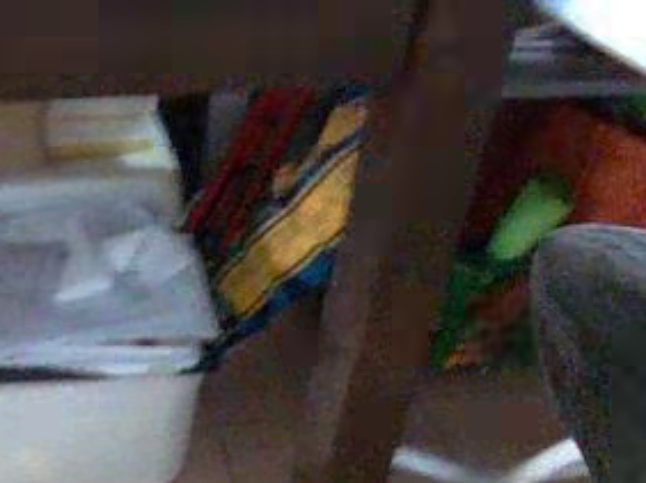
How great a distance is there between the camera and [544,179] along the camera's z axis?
1.12 meters

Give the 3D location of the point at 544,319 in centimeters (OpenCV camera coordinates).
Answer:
(2.4, 0.8, 10.8)

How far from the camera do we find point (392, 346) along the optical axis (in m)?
0.74

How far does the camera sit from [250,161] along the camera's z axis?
1.31 metres

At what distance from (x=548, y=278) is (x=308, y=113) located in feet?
3.49

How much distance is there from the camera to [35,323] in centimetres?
87.6

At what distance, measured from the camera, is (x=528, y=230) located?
1101mm

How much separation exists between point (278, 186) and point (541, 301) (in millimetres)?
931

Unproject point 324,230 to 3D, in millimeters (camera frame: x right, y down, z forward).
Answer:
(0, -13, 1002)

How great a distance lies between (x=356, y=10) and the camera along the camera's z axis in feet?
1.80

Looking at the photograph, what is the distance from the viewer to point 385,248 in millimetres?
671

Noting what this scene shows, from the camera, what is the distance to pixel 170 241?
97.8cm

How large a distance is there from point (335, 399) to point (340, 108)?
0.31 metres

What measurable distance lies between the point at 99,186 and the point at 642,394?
983 millimetres

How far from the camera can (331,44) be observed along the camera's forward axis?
55.6cm

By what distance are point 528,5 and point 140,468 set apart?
681mm

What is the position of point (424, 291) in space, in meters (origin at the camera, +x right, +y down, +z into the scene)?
(0.073, 0.036, 0.711)

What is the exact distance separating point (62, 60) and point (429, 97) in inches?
9.28
